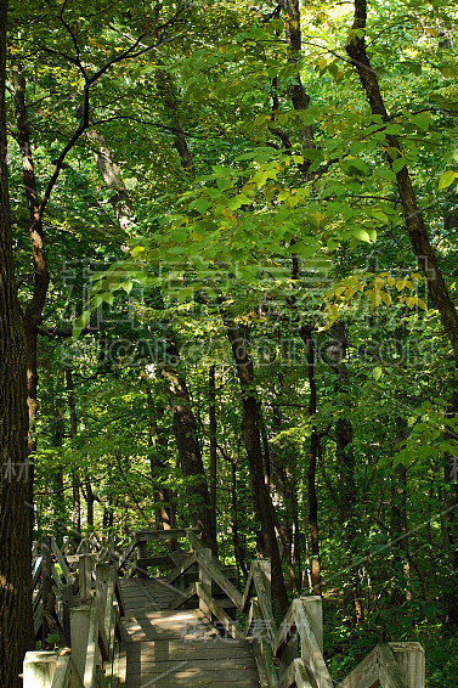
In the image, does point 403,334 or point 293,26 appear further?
point 403,334

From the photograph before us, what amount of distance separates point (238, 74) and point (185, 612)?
8163 mm

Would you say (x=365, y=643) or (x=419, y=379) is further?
(x=365, y=643)

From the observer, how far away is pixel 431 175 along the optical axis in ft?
33.9

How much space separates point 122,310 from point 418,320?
4.38 meters

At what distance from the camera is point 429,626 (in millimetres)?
11715

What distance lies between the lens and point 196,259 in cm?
352

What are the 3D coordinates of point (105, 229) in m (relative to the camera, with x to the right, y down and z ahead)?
(-1.73, -1.61, 9.84)

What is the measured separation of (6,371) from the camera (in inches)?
212

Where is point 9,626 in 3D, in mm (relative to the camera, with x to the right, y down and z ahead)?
(-1575, 2020, 5194)

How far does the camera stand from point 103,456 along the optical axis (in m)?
13.4

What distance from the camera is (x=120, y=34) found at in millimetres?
8720

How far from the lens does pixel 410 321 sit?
933 centimetres

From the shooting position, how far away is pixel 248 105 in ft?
29.4

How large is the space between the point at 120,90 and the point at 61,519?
10.9 metres

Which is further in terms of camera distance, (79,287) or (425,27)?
(79,287)

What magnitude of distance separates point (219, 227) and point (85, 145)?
6.60 m

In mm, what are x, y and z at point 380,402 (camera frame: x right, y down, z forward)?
(1490, 574, 6932)

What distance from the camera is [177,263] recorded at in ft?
12.9

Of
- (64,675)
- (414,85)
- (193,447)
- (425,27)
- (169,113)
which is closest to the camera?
(64,675)

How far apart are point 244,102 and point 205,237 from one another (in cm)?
571

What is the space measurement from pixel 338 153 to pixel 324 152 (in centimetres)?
8

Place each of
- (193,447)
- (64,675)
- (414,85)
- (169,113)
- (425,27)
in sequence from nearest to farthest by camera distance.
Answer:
(64,675), (425,27), (169,113), (414,85), (193,447)
